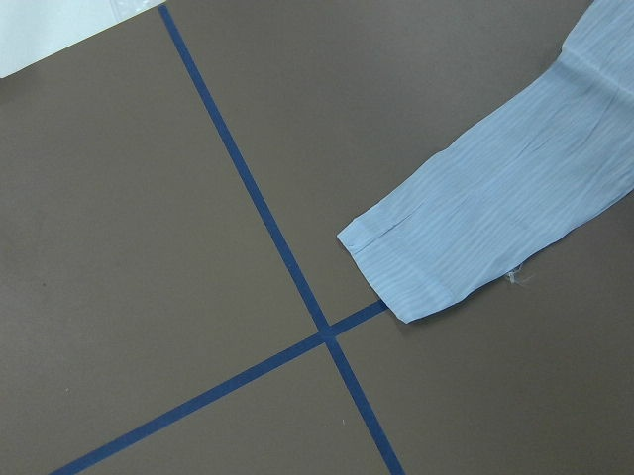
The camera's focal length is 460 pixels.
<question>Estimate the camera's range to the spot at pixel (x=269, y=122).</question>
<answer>Looks like 45.3 cm.</answer>
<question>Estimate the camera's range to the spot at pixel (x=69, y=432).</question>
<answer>Looks like 38.4 cm.</answer>
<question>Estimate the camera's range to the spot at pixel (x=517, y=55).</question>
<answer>Looks like 45.5 cm.</answer>
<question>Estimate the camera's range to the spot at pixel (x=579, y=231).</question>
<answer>Looks like 40.2 cm.</answer>
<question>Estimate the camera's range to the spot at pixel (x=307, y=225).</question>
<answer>Looks like 42.1 cm.</answer>
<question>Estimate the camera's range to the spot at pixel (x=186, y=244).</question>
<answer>Looks like 42.3 cm.</answer>
